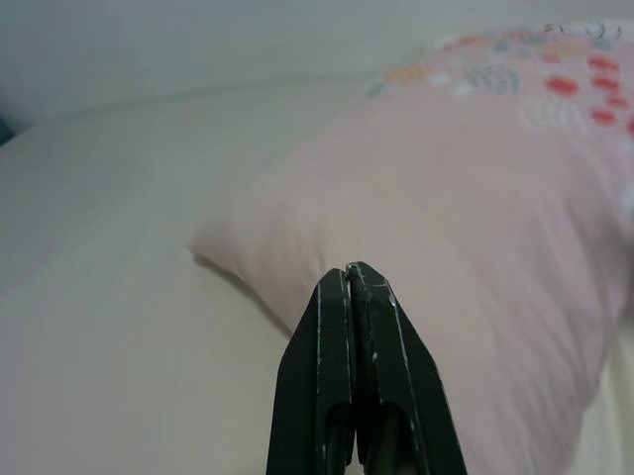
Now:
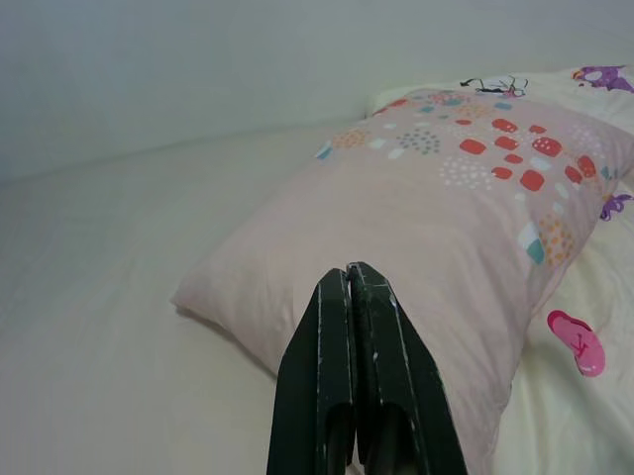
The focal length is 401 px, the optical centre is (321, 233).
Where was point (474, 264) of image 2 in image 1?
[561, 225]
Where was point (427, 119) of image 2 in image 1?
[504, 56]
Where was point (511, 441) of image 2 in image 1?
[589, 452]
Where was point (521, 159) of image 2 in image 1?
[626, 103]
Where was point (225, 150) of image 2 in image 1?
[262, 98]
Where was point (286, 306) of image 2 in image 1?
[316, 257]
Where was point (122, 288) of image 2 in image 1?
[142, 233]
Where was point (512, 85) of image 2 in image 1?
[603, 33]
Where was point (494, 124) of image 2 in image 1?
[590, 62]
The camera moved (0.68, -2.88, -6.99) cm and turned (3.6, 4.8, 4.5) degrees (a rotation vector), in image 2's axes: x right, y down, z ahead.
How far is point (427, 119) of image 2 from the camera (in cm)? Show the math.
In image 1: (504, 56)
Lens distortion: small
With the camera's turn undone = (504, 56) rotated by (-3.6, -4.8, -4.5) degrees = (448, 79)
Disparity in y = 79 - 119 = -40 px
Pixels from centre = 79 - 233 = -154 px
Depth = (focal length * move down - pixels from centre * move ahead) / disparity = (401 * (-2.88) - (-154) * (-6.99)) / (-40) = (-1154.88 - 1076.46) / (-40) = -2231.34 / (-40) = 55.8 cm
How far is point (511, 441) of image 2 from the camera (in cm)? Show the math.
In image 1: (589, 452)
Lens distortion: small
With the camera's turn undone = (589, 452) rotated by (-3.6, -4.8, -4.5) degrees = (568, 453)
Disparity in x = 568 - 511 = 57 px
Pixels from centre = 568 - 321 = 247 px
Depth = (focal length * move right - pixels from centre * move ahead) / disparity = (401 * 0.68 - 247 * (-6.99)) / 57 = (272.68 - (-1726.53)) / 57 = 1999.21 / 57 = 35.1 cm
